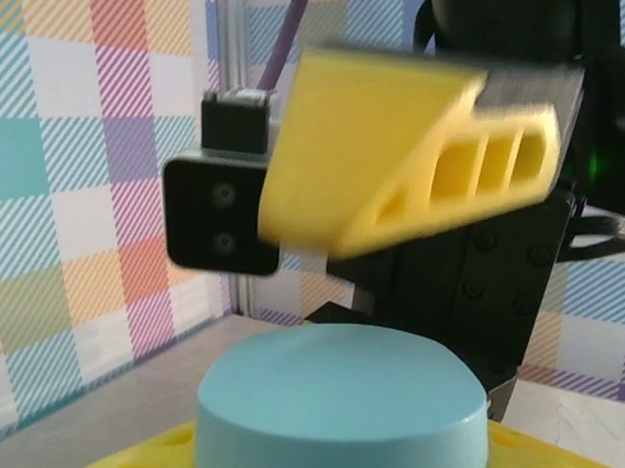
camera range to the case at (342, 413) ... 5.6 cm.
dist pixel (236, 372) to the case at (342, 413) ... 1.8 cm.
range to pixel (276, 290) ... 94.2 cm.
pixel (88, 199) distance to camera ... 67.0 cm.
sensor-to-pixel (329, 147) distance ... 7.7 cm.
pixel (490, 151) depth estimate ... 8.7 cm.
proximity winner pixel (40, 230) vs pixel (236, 372) ... Pixel (236, 372).
pixel (329, 147) / pixel (158, 1) distance ... 77.0 cm.
